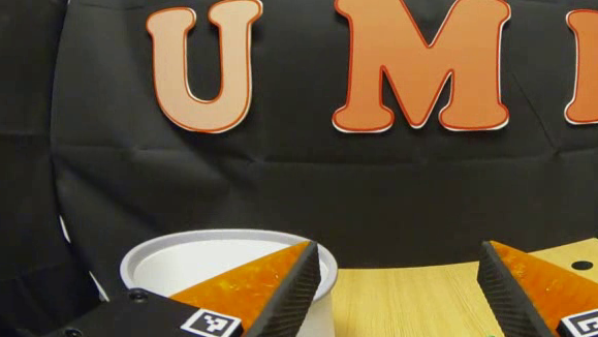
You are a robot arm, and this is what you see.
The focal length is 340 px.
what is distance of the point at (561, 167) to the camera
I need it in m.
I'd say 0.528 m.

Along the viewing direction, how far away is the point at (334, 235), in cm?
It's roughly 65.6 cm from the lens.

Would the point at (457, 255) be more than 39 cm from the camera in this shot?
yes

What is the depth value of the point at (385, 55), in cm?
Around 51.8 cm.

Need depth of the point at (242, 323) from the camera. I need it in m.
0.090 m from the camera.

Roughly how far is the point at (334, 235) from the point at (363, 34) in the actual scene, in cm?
Just about 43.7 cm.

